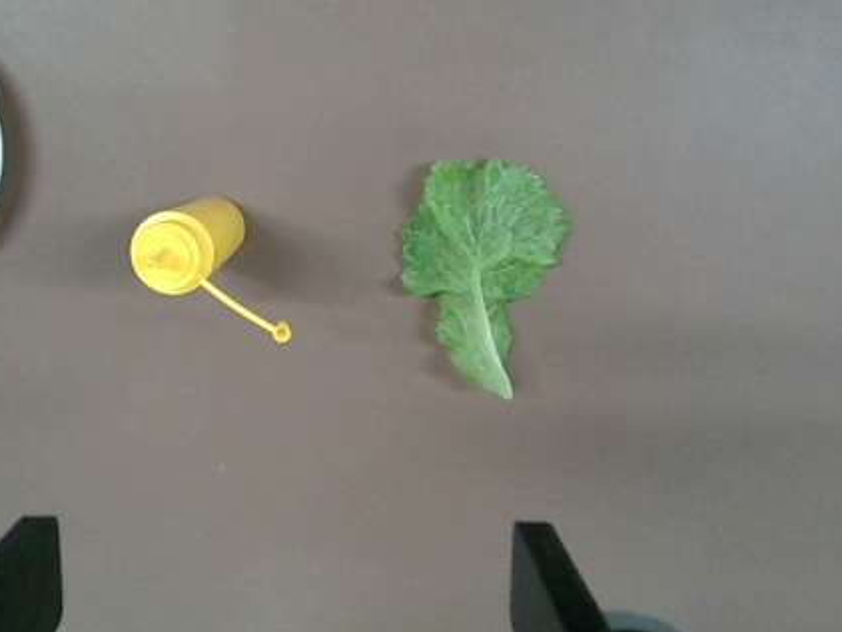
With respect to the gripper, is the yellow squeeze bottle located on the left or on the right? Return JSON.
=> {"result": "left"}
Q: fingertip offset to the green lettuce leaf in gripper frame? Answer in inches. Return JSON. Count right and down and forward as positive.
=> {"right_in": 4.6, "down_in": -1.5, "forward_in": 15.6}
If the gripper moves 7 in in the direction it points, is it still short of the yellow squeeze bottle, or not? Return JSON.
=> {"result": true}
